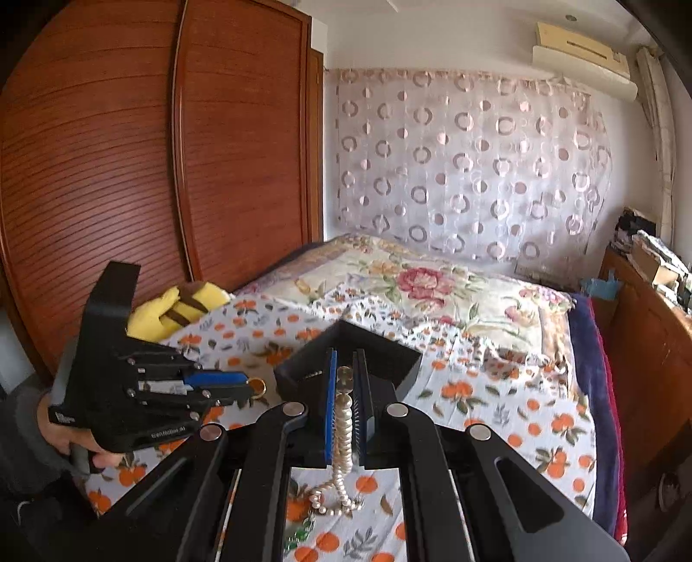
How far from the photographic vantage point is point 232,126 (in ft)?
2.772

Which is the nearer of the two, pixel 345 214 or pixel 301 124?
pixel 301 124

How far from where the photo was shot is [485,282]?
1155 millimetres

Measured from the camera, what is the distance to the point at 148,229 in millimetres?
717

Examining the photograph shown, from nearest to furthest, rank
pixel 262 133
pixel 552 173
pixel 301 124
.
pixel 262 133 → pixel 301 124 → pixel 552 173

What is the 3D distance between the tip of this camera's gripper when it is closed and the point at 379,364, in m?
0.228

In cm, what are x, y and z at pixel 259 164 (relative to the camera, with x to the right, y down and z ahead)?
(-37.5, -55.8, 103.6)

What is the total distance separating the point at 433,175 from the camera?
182.5 centimetres

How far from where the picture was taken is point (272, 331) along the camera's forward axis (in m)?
0.434

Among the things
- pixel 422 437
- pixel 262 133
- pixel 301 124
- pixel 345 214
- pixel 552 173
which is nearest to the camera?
pixel 422 437

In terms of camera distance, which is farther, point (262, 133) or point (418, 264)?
point (418, 264)

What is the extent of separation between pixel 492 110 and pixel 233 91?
1.687 metres

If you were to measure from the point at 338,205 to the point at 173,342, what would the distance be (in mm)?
2154

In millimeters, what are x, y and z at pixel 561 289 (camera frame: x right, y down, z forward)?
(1656, -15, 1541)

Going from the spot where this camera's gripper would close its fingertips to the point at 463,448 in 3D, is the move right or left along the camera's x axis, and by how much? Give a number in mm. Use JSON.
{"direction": "right", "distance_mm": 33}

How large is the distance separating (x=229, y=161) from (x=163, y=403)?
101.7cm

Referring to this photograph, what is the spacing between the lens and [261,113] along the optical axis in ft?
3.077

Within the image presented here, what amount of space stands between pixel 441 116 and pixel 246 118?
4.748ft

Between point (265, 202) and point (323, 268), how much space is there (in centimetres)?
41.3

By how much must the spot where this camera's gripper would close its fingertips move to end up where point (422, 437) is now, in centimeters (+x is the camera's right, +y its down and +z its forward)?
(2.0, 0.3, -6.7)

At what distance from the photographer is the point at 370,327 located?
81.9 centimetres

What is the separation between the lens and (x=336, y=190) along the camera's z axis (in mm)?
2292

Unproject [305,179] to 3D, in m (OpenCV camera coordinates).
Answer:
(-0.206, -0.596, 1.315)

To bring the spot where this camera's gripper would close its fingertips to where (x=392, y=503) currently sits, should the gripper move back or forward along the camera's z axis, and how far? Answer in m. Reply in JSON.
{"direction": "forward", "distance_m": 0.064}

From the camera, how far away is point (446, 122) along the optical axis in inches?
62.25

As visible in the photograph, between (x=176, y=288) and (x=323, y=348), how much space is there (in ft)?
1.590
